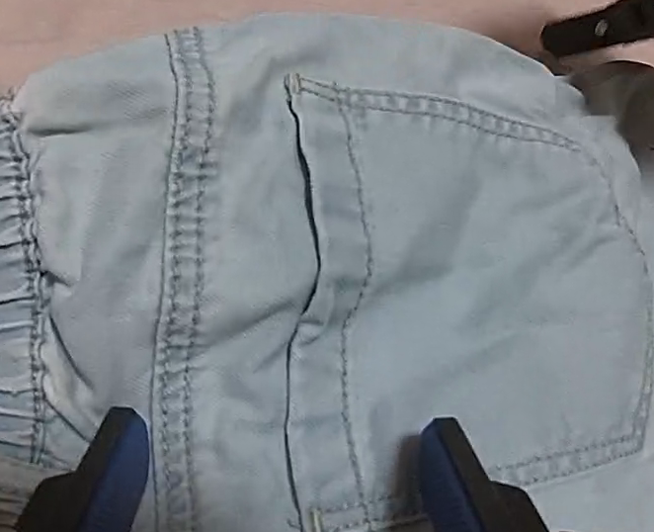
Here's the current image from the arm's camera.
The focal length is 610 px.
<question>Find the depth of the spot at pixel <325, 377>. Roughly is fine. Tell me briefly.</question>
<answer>Around 0.12 m.</answer>
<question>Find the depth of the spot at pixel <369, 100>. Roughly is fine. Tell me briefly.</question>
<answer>Around 0.14 m.</answer>
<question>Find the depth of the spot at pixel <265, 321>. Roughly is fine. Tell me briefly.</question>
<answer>Around 0.12 m.</answer>
